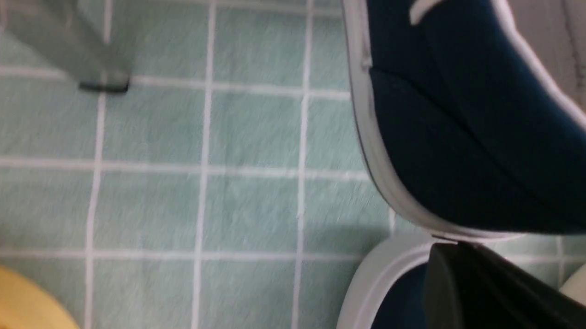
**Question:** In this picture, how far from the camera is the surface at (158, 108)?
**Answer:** ~199 mm

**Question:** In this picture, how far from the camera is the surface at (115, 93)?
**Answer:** ~196 mm

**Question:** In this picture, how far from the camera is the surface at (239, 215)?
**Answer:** ~201 mm

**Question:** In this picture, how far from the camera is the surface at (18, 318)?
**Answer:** ~161 mm

